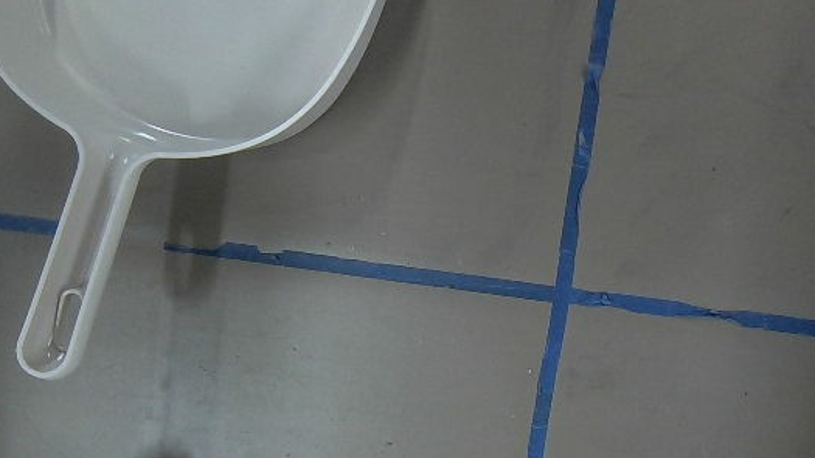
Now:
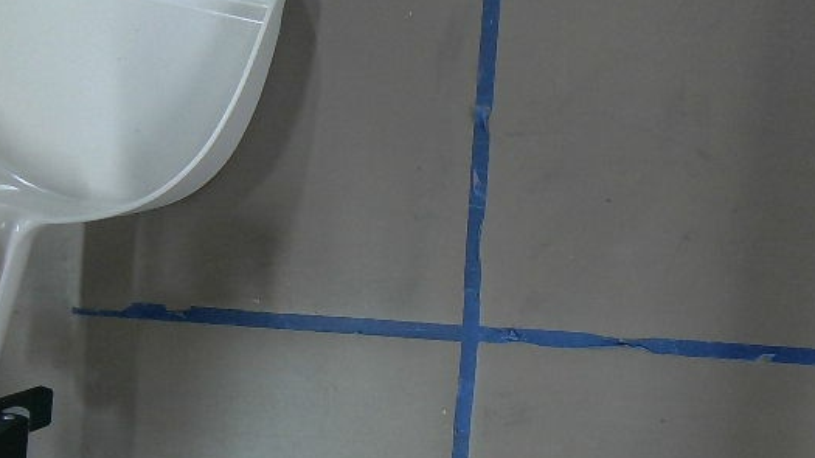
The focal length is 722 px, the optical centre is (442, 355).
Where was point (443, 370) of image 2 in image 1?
[531, 329]
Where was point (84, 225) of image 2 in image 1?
[182, 162]
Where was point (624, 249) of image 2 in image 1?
[725, 220]
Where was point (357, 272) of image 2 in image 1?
[454, 226]
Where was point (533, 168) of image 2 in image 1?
[640, 132]
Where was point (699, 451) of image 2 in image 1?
[779, 425]
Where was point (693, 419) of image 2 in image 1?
[776, 394]
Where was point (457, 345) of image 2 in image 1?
[547, 305]
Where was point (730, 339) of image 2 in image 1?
out of view
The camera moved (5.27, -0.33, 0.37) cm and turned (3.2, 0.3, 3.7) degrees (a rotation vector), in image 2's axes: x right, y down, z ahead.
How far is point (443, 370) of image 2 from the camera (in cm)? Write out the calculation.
Same point in image 1: (531, 329)
Lens distortion: small
With the camera's turn undone = (531, 329) rotated by (-3.2, -0.3, -3.7) degrees = (527, 364)
Parallax in x = 527 - 443 = 84 px
Pixels from centre = 527 - 442 = 85 px
Depth = (focal length * move right - pixels from centre * move ahead) / parallax = (722 * 5.27 - 85 * 0.37) / 84 = (3804.94 - 31.45) / 84 = 3773.49 / 84 = 44.9 cm
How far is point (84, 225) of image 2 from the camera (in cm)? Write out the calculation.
Same point in image 1: (182, 162)
Lens distortion: small
With the camera's turn undone = (182, 162) rotated by (-3.2, -0.3, -3.7) degrees = (171, 221)
Parallax in x = 171 - 84 = 87 px
Pixels from centre = 171 - 442 = -271 px
Depth = (focal length * move right - pixels from centre * move ahead) / parallax = (722 * 5.27 - (-271) * 0.37) / 87 = (3804.94 - (-100.27)) / 87 = 3905.21 / 87 = 44.9 cm
